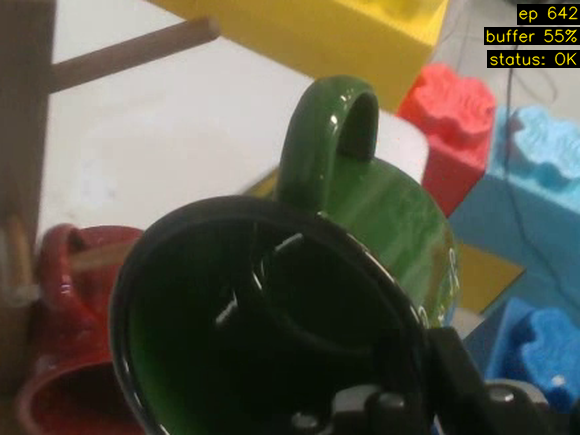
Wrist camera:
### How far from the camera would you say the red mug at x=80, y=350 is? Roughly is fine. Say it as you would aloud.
forty centimetres

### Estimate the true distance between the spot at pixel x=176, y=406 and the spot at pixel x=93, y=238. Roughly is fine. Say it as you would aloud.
twenty-three centimetres

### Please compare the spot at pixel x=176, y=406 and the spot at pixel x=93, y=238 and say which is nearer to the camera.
the spot at pixel x=176, y=406

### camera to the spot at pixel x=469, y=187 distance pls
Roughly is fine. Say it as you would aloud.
one hundred sixteen centimetres

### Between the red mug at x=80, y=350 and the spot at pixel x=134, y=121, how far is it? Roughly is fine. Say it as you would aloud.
thirty centimetres

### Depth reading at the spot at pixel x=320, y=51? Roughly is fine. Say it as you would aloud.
one hundred six centimetres

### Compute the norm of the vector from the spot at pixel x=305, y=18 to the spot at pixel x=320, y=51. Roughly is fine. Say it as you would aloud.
five centimetres

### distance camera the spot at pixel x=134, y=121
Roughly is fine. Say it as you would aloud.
sixty-six centimetres

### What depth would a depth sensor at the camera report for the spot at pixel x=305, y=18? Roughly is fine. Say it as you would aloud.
one hundred three centimetres

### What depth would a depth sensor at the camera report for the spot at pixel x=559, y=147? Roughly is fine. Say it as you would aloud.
one hundred sixteen centimetres

